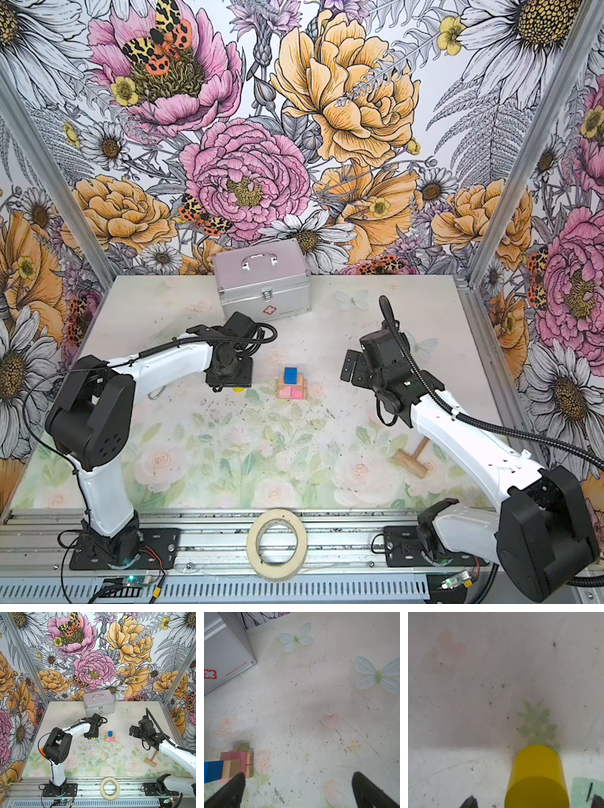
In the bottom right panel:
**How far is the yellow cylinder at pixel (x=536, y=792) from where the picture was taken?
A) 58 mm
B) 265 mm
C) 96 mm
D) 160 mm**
C) 96 mm

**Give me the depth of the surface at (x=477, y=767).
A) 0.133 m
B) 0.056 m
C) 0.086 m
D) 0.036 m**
A) 0.133 m

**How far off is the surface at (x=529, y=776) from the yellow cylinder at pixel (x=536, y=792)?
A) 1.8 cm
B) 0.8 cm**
B) 0.8 cm

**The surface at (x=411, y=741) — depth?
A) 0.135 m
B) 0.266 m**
A) 0.135 m

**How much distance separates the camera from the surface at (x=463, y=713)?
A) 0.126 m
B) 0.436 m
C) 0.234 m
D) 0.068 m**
A) 0.126 m

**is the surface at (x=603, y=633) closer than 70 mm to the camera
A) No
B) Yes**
A) No

